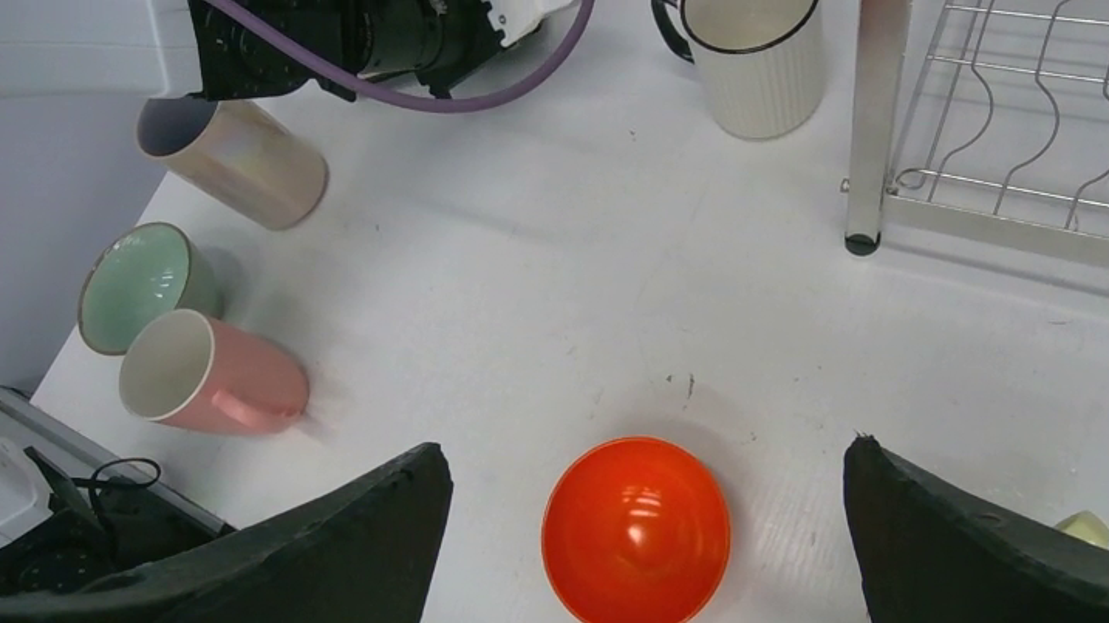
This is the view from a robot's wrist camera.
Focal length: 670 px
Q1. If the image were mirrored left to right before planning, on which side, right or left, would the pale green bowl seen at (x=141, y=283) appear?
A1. right

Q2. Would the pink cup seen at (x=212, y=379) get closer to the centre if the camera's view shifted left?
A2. yes

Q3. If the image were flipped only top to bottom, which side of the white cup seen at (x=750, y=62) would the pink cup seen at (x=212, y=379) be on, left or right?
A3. left

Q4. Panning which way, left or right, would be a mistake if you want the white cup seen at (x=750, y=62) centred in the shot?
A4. left

